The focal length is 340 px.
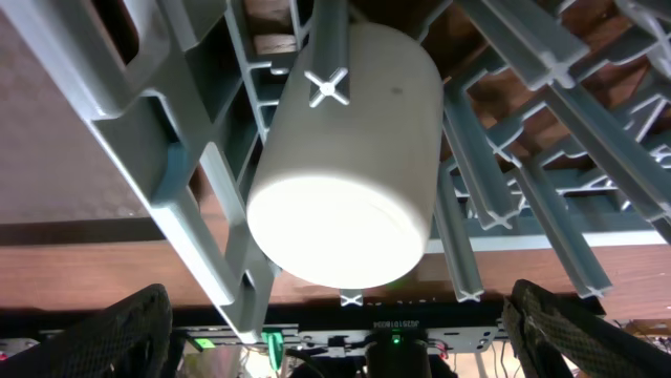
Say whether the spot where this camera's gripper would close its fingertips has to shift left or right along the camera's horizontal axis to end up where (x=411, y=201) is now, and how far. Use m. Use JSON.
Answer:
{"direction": "right", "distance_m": 0.023}

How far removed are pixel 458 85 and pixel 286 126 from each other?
100 mm

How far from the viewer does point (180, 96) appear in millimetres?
109

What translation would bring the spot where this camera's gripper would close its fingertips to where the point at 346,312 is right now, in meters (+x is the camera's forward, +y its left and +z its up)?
(0.263, -0.015, -0.097)

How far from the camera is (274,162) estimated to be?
0.101 metres

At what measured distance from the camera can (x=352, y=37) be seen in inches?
4.72

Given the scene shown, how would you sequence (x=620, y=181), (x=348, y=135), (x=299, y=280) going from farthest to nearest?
(x=299, y=280) > (x=620, y=181) > (x=348, y=135)

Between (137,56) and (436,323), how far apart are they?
1.106 ft

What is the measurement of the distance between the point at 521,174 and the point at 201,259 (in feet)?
0.582

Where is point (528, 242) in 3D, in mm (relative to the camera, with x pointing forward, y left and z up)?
(227, -132, -37)

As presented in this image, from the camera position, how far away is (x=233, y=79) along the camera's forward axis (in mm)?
154

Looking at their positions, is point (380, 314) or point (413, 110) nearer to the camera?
point (413, 110)

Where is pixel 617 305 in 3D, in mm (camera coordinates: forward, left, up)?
(351, -296, -122)

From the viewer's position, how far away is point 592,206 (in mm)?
230

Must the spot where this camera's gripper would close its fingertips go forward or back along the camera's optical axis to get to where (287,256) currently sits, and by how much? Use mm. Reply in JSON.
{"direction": "forward", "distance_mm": 19}

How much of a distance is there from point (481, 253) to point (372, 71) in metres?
0.234

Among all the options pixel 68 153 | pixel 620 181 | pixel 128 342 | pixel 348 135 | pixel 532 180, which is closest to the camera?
pixel 128 342

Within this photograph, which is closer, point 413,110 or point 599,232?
point 413,110

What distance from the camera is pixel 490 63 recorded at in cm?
15.4

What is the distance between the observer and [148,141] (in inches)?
3.89

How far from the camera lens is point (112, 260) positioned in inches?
12.23

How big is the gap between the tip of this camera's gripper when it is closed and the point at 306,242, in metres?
0.023

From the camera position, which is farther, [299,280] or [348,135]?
[299,280]

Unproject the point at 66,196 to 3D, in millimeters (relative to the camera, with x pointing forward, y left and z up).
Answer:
(244, 193, -7)

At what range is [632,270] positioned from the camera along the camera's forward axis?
0.305 meters

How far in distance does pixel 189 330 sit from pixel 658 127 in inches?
17.17

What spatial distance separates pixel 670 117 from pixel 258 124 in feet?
0.728
